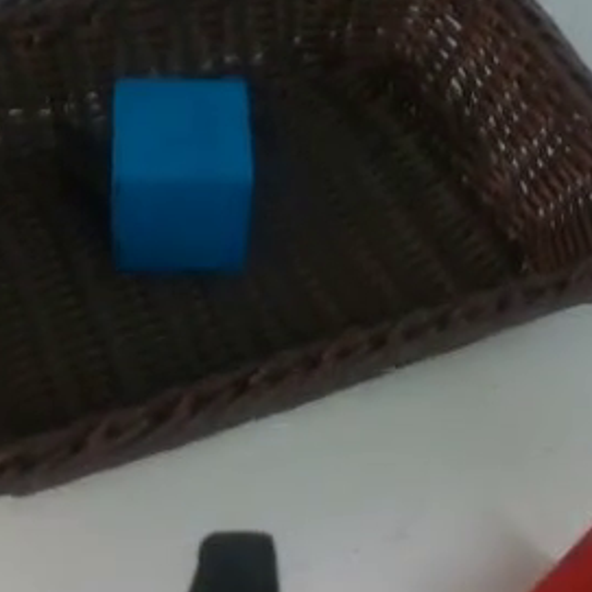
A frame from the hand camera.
What would a ruler say the blue cube located at (x=182, y=145) is, lengthwise? Tell me briefly. About 7.0 cm, I think.
What's the minimum gripper opening that fits around the blue cube located at (x=182, y=145)? Tell me briefly. 4.8 cm, roughly.
